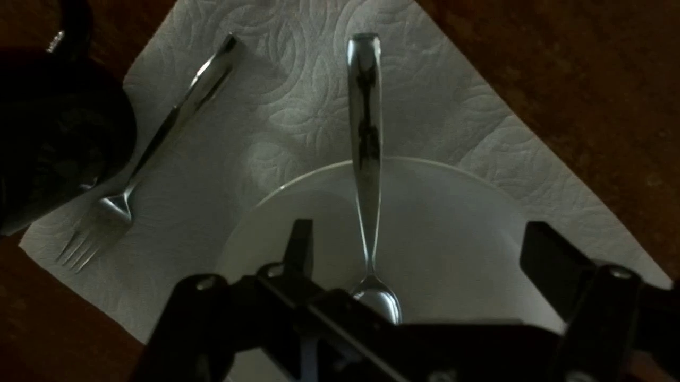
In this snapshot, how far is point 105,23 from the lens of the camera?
0.212 meters

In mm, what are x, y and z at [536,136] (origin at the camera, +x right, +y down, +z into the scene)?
(112, -33, 225)

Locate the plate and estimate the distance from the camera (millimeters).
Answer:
[451, 238], 230 millimeters

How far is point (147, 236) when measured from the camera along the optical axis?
255 millimetres

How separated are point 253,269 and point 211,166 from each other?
0.068 meters

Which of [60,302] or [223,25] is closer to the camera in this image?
[223,25]

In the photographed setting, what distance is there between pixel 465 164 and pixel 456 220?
0.035m

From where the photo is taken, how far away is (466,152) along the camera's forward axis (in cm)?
23.0

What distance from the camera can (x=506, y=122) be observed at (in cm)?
22.4

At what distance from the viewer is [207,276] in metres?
0.109

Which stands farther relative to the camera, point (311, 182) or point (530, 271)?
point (311, 182)

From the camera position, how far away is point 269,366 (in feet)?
0.824

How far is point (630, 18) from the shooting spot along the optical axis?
0.675 ft

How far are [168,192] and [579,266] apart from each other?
22.1 cm

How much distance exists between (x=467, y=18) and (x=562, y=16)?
0.050 metres

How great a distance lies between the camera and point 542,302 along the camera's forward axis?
233 millimetres

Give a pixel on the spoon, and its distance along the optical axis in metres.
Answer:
[367,175], 0.204 metres

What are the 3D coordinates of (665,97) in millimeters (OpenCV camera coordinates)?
(181, -53, 219)
